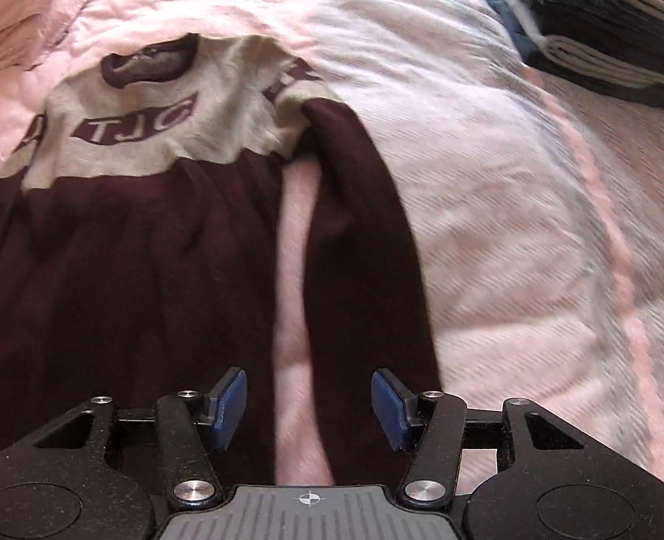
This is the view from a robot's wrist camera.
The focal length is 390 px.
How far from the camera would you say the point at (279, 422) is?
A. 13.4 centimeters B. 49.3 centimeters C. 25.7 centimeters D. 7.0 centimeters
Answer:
C
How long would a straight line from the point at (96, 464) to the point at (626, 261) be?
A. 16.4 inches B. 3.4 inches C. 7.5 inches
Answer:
A
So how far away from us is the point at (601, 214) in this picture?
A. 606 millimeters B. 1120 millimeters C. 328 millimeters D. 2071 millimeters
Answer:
C
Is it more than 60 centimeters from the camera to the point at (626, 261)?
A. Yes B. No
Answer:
B
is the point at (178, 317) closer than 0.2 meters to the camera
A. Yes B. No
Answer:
B
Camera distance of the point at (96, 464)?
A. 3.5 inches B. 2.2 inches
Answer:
B
